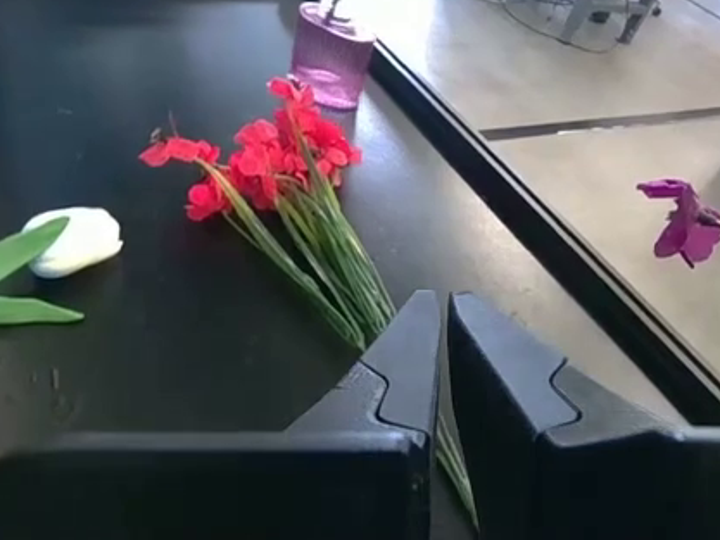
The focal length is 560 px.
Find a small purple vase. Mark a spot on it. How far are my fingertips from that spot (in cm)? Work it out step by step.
Where the fingertips would meet: at (454, 319), depth: about 10.9 cm
Small purple vase: at (332, 47), depth: about 45.3 cm
Ahead = object depth - fingertip depth = 45.3 - 10.9 = 34.4 cm
Right of the fingertips: about -6.5 cm
Down from the fingertips: about -16.1 cm
Straight-line distance = sqrt(ahead^2 + right^2 + down^2) = sqrt(34.4^2 + (-6.5)^2 + (-16.1)^2) = 38.5 cm
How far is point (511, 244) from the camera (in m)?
0.41
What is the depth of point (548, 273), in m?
0.41
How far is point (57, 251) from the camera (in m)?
0.27
